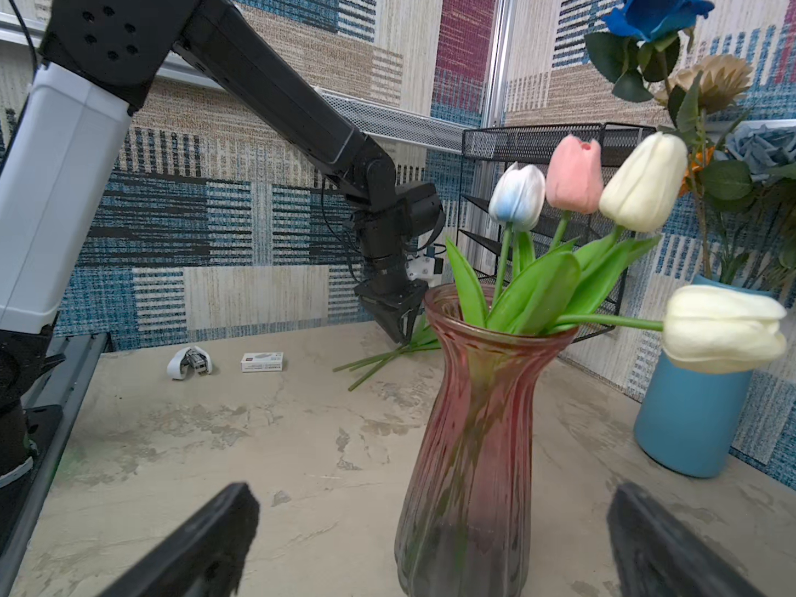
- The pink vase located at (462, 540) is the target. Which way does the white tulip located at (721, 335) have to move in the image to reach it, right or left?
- left
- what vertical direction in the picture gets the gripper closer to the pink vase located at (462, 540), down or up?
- down
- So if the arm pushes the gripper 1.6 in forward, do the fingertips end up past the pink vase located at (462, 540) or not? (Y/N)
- N
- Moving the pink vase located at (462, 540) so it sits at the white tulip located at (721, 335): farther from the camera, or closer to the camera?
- closer
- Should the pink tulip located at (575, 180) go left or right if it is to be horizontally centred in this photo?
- left
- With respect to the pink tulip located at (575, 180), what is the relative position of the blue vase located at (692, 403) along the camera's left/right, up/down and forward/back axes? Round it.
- right by 8 in / down by 7 in / forward by 7 in
